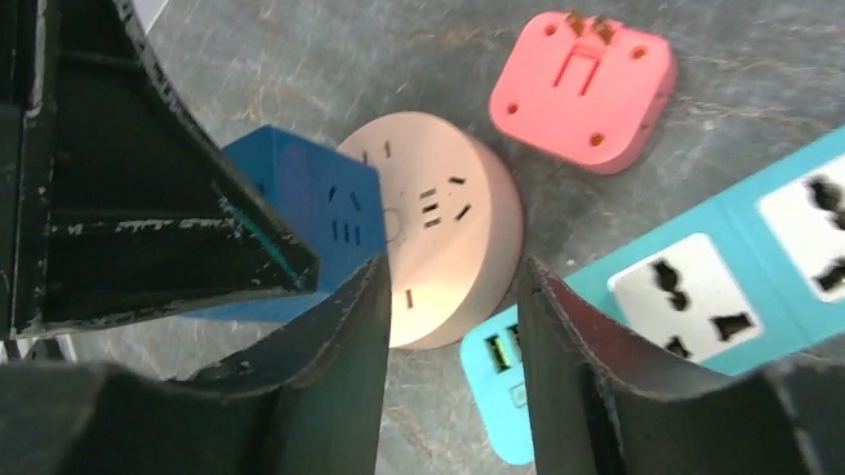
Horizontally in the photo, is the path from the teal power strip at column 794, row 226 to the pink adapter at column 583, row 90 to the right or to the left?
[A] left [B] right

A

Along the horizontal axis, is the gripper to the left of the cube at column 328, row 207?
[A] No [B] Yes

A

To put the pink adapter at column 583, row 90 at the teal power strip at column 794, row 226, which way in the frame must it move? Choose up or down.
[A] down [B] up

A

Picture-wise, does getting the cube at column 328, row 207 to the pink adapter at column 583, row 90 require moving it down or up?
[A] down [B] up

B

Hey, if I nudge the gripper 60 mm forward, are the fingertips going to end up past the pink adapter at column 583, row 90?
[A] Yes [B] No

B

